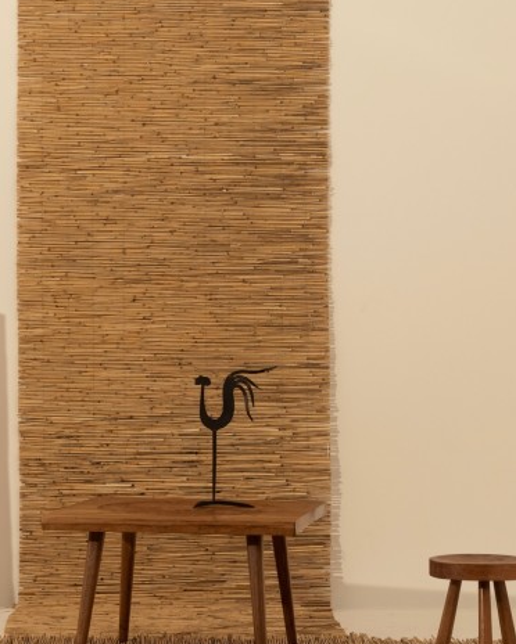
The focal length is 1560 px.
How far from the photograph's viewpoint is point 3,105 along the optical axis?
4.84m

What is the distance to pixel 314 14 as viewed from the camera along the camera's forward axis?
4804 millimetres

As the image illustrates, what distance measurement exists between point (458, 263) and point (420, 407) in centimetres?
46

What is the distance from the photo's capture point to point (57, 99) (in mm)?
4777

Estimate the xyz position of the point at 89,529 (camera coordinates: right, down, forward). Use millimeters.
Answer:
(-412, 509, 3817)

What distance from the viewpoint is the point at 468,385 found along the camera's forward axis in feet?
15.9

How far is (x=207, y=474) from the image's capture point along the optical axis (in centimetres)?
474

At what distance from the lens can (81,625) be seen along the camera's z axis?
3.87 metres

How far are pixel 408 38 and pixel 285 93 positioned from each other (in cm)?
43

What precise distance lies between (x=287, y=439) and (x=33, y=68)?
1.39 meters

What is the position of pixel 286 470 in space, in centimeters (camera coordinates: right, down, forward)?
(9, 45, 477)

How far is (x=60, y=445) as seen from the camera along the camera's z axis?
475cm

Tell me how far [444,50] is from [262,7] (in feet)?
1.91

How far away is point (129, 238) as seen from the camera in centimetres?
478

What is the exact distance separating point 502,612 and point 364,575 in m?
1.44

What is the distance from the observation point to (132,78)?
4787mm

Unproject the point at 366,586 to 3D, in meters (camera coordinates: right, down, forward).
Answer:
(0.33, 0.81, 4.81)

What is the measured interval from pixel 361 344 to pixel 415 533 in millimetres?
601
